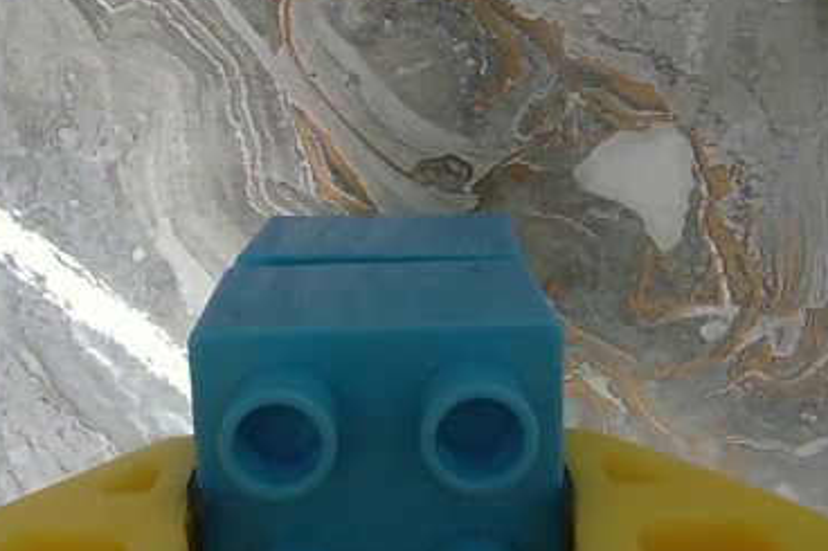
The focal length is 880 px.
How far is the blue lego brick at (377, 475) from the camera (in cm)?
7.5
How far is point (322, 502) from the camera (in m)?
0.075
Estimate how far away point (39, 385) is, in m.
0.164
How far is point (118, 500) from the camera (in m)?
0.076
